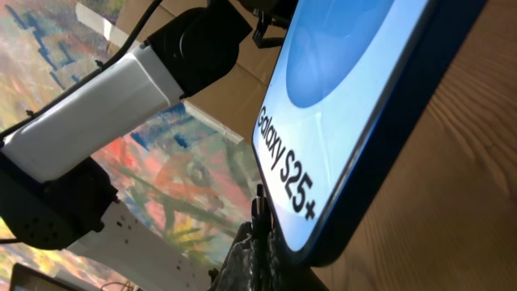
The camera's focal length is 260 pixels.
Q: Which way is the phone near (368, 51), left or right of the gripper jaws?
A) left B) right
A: B
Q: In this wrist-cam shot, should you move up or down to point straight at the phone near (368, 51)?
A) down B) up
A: B
